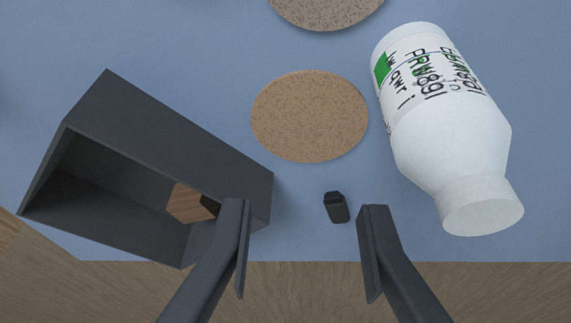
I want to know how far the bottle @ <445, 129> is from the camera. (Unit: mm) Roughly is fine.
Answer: 131 mm
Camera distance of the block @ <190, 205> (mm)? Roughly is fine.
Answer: 296 mm
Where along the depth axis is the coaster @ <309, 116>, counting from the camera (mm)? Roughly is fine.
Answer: 247 mm
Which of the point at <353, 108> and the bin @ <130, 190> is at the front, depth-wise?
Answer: The point at <353, 108>
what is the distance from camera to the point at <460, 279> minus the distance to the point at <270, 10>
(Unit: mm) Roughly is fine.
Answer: 1918 mm
